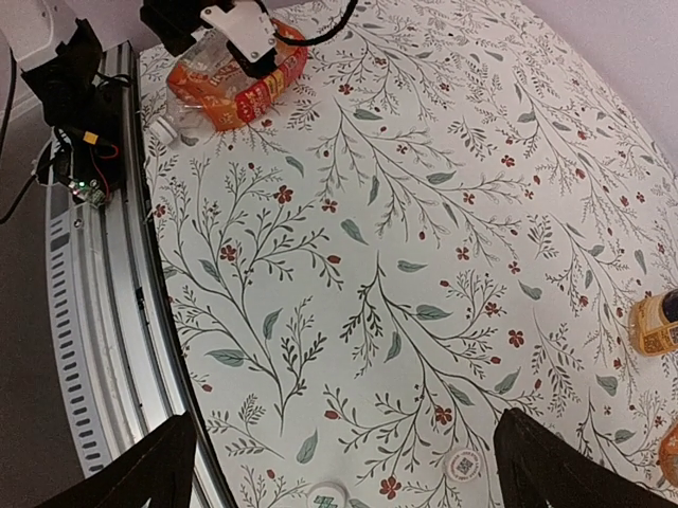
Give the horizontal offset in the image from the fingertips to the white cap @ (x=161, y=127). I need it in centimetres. 21.1 cm left
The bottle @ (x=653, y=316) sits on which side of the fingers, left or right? Right
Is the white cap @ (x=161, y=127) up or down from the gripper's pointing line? Up
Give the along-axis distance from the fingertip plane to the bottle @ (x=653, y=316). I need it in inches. 5.5 in
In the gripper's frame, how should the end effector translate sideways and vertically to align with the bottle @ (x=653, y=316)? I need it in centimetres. 30.1 cm right; 7.8 cm down
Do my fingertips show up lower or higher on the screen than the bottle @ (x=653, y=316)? Lower
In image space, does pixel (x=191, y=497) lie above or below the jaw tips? Below
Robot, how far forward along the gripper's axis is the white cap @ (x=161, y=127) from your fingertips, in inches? 13.3 in
